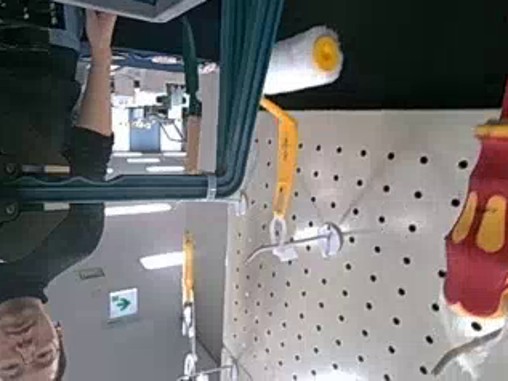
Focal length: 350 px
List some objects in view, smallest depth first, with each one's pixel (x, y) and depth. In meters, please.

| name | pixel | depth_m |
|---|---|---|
| white paint roller | [311, 58] | 0.270 |
| metal pegboard hook | [330, 239] | 0.369 |
| green exit sign | [124, 303] | 3.501 |

